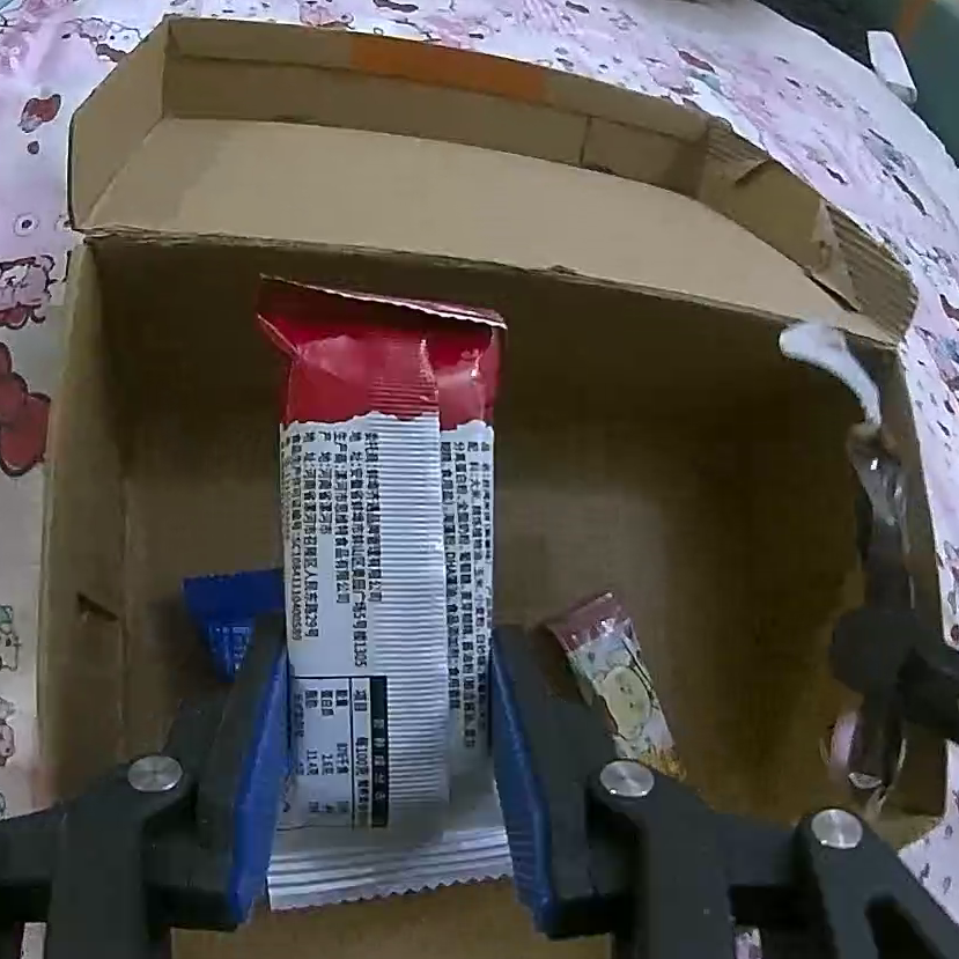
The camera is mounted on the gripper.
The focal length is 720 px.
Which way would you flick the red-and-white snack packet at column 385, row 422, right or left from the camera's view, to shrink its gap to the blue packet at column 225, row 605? Left
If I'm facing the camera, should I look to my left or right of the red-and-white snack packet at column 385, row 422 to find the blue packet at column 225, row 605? Right
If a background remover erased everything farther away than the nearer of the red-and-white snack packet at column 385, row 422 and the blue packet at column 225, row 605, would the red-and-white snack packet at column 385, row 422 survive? Yes
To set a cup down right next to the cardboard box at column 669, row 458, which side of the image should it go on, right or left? Right
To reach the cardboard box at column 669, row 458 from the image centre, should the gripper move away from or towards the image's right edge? Towards
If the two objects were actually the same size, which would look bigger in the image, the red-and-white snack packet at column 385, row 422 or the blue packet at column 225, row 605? The red-and-white snack packet
